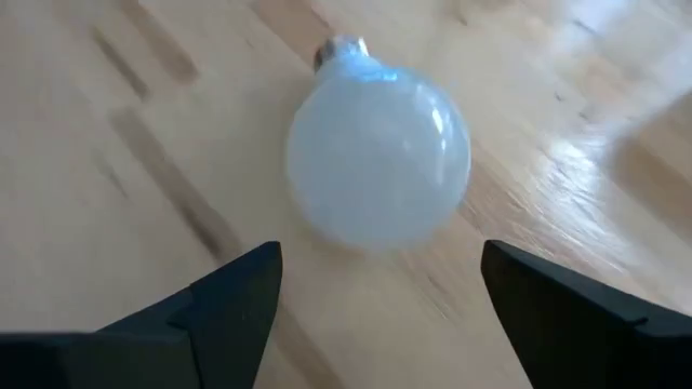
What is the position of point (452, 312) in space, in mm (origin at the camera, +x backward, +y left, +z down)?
(-127, -36, 42)

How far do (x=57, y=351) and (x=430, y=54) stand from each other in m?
0.20

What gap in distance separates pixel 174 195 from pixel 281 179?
0.04 metres

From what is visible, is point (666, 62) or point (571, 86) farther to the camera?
point (666, 62)

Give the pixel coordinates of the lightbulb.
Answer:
(380, 151)

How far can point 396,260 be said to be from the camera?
13.2cm

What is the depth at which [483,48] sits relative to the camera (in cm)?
20.5

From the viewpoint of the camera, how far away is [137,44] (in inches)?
5.88

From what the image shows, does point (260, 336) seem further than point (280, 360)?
No

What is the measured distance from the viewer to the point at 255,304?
8.4 cm

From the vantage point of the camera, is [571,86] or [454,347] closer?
[454,347]

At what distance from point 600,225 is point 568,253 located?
2.8cm

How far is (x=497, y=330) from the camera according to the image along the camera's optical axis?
0.421 feet

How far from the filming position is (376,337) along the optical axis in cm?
11.8

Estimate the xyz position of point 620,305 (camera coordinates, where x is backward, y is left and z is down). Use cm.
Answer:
(-6.4, -4.9, 2.0)

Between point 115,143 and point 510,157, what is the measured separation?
0.17 m

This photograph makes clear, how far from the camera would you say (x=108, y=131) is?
129mm

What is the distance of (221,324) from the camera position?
6.7 cm
